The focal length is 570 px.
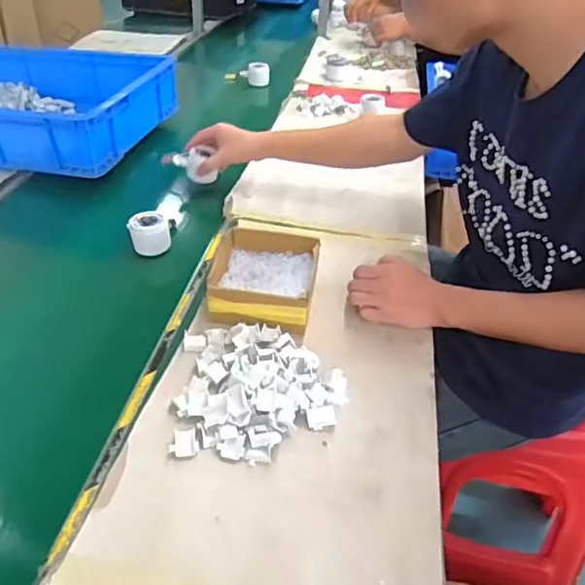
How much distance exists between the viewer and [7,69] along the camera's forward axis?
4.579 feet

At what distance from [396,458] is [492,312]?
10.16 inches

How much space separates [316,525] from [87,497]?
221 millimetres

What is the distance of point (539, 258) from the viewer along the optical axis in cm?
72.5

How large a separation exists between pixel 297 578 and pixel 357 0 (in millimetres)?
2015

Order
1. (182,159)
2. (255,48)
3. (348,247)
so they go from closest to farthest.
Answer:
(348,247), (182,159), (255,48)

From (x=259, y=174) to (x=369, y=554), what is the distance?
2.602 feet

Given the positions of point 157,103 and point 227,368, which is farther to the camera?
point 157,103

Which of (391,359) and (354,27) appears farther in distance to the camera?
(354,27)

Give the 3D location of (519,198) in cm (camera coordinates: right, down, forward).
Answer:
(29.2, -12.1, 73.1)

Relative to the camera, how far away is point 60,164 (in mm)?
1061

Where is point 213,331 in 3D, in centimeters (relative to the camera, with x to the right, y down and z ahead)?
(-10.3, 5.1, 73.6)

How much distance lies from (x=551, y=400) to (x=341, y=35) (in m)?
1.71

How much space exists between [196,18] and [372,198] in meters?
1.43

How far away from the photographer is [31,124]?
3.373 feet

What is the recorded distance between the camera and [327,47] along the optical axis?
6.705 feet

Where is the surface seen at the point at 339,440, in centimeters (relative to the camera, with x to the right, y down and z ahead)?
(5.1, 16.1, 61.7)

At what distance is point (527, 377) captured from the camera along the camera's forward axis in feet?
2.57

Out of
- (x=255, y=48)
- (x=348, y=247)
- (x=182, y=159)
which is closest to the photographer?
(x=348, y=247)

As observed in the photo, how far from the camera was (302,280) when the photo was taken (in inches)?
32.66

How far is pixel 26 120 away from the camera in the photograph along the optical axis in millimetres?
1024

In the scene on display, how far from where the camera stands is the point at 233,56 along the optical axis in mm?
2322

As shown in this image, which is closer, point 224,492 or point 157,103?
point 224,492
